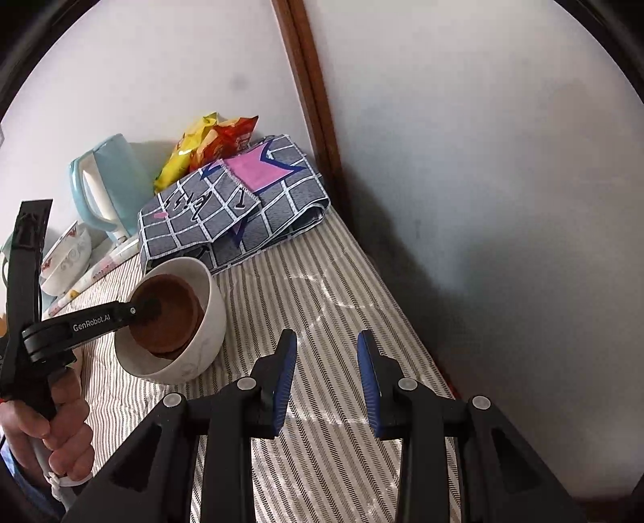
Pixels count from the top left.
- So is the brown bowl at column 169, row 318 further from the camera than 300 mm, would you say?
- No.
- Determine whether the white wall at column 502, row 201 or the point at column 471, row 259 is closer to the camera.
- I'd say the white wall at column 502, row 201.
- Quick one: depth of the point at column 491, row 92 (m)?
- 0.120 m, roughly.
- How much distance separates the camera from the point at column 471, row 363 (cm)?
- Close to 32.4 cm.
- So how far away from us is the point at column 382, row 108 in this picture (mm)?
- Close to 279 mm.
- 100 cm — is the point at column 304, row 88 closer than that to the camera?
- Yes.
